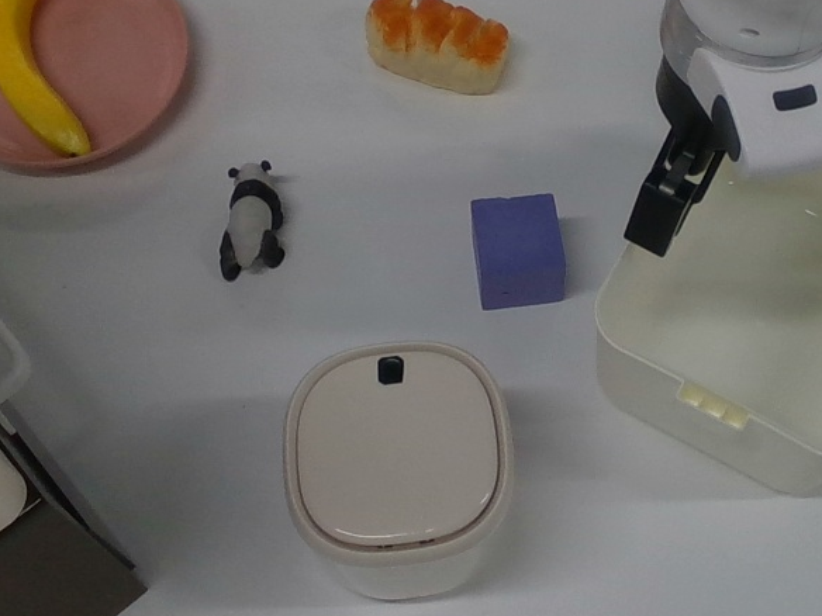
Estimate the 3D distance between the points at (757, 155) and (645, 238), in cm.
14.7
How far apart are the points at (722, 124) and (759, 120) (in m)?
0.022
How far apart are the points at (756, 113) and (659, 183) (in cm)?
10.4
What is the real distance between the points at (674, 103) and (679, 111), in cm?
0.5
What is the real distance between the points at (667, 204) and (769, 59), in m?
0.125
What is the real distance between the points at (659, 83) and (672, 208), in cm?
6.9
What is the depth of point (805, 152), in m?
0.606
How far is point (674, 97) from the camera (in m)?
0.674
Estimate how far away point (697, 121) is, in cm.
67.4
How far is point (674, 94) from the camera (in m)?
0.672
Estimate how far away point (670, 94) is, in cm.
67.7
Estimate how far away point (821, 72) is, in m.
0.610
